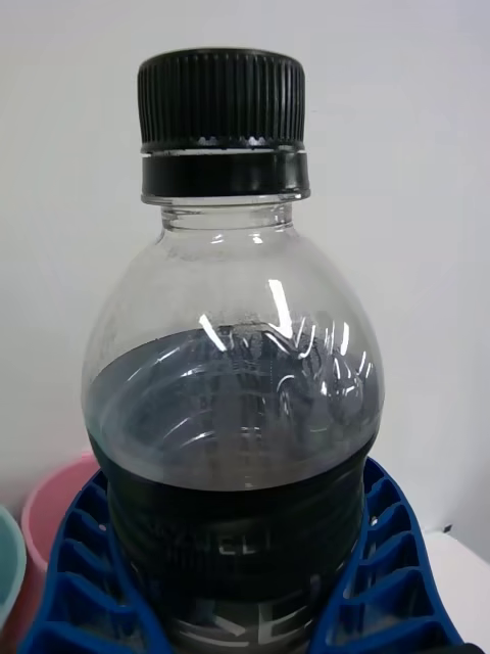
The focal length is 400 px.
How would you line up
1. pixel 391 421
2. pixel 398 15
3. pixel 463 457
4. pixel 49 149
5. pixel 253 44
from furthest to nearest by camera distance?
pixel 463 457
pixel 391 421
pixel 398 15
pixel 253 44
pixel 49 149

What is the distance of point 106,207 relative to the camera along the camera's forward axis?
0.30 m

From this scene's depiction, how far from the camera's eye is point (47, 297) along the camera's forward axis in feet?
0.99

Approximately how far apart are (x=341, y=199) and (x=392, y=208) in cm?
7.6

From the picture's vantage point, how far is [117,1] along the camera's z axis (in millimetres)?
252

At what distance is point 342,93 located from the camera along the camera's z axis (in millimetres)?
345

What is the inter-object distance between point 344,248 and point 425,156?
0.425 ft

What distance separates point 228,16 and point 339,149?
0.465ft

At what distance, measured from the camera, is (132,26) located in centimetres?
26.1

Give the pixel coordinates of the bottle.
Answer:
[233,409]

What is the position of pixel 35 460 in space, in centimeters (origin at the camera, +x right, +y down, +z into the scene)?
(-17.7, 11.1, 33.8)

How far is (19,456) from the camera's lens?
12.99 inches

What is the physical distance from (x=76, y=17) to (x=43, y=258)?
6.05 inches

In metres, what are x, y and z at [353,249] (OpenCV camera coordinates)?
(0.119, -0.086, 0.433)

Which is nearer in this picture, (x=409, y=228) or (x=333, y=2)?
(x=333, y=2)

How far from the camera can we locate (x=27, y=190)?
0.27m

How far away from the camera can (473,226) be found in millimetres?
516

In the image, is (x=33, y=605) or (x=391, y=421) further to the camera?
(x=391, y=421)
